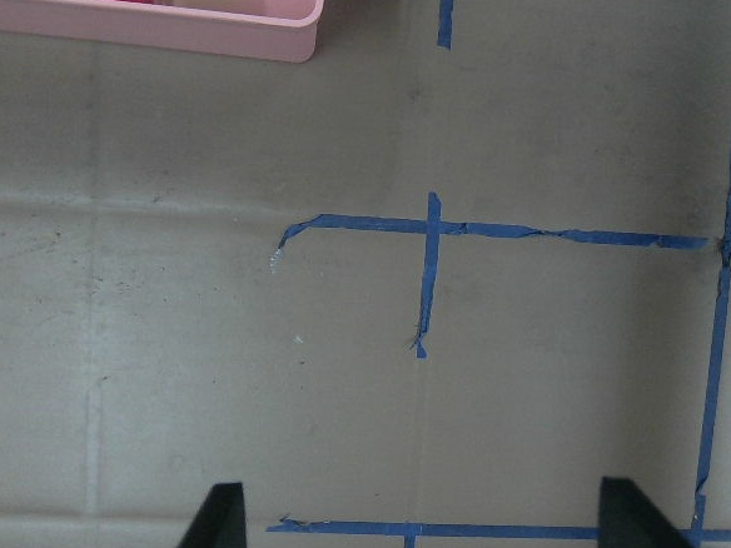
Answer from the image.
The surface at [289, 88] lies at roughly 43.5 centimetres from the camera.
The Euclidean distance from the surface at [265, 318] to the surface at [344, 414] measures 9.7 centimetres.
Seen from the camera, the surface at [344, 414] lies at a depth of 45.3 centimetres.
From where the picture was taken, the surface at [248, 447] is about 45.1 centimetres away.
